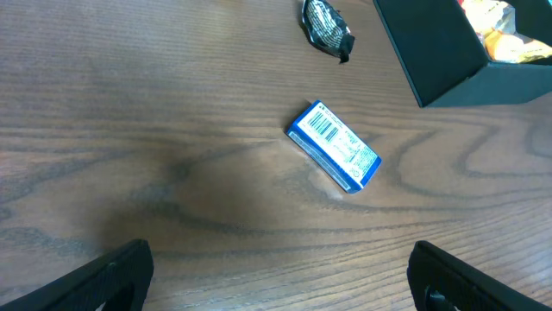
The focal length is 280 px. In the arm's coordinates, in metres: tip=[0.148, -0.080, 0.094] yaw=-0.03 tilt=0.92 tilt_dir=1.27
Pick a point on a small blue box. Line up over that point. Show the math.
Small blue box: pixel (330, 142)
Where the gripper would land: (223, 267)
Gap right in the image ≈ 0.073 m
Gap up in the image ≈ 0.095 m
Image right, in the arm's axes = (cos(yaw), sin(yaw)) = (cos(-0.03), sin(-0.03)) = (1.000, -0.030)
Image up, in the arm's axes = (-sin(yaw), cos(yaw)) = (0.030, 1.000)
Move = gap right · image right + gap up · image up = 0.073 · (1.000, -0.030) + 0.095 · (0.030, 1.000) = (0.076, 0.093) m
Target = tip + move = (0.148, -0.080) + (0.076, 0.093) = (0.224, 0.013) m
Distance to move = √(0.076² + 0.093²) = 0.120 m
Lined up already (within 0.02 m)? 0.120 ≥ 0.02, so no
